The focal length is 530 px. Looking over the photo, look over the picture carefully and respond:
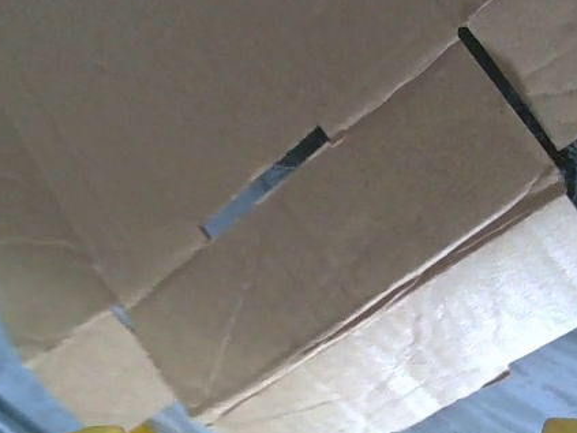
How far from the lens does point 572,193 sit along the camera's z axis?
0.167 meters

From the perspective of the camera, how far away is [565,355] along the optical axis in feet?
0.584

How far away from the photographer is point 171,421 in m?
0.350

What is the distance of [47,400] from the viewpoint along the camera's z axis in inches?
18.62

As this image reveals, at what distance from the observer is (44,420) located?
1.589 feet

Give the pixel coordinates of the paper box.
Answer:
(233, 97)
